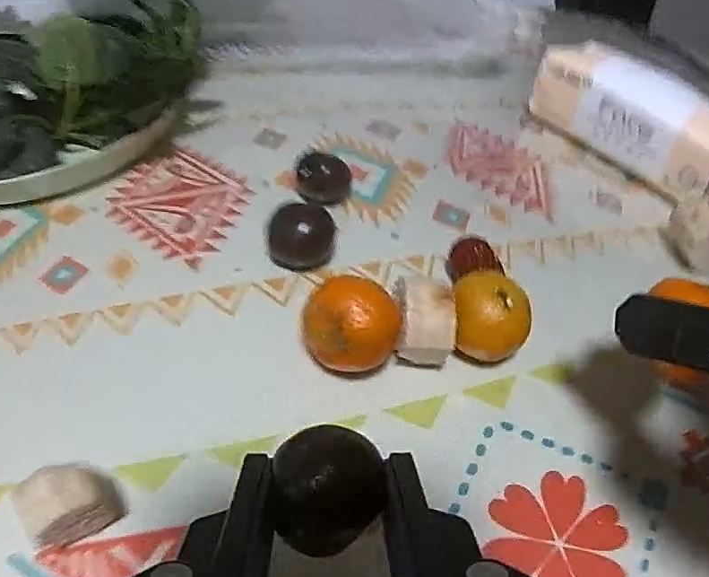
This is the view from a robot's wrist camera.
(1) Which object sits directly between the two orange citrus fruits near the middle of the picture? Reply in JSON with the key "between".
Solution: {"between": "a pale, thick cut piece"}
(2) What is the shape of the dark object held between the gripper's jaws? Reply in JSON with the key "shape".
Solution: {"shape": "round"}
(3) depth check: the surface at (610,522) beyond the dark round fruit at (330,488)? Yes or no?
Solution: yes
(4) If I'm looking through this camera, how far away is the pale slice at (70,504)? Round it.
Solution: approximately 12 centimeters
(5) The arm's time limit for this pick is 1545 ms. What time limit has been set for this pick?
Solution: The time limit for this pick is 1545 ms.
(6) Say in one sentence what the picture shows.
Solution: A gripper works over a table with a colourful patterned covering, where citrus fruits, dark round items, pale cut pieces, a small dark red item, a packet and a dish of leafy greens are laid out.
